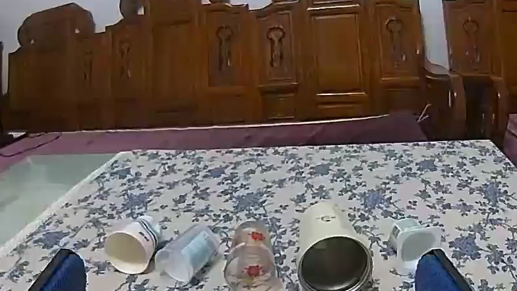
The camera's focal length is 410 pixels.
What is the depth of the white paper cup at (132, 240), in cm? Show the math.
Actual size: about 6.8 cm
Edge pixels: (122, 225), (148, 264)
Apparent size = sqrt((148 - 122)^2 + (264 - 225)^2) = 47 px
Distance = focal length * actual size / apparent size = 410 * 6.8 / 47 = 59.3 cm
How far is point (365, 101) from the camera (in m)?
1.57
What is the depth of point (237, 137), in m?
1.51
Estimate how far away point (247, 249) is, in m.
0.50
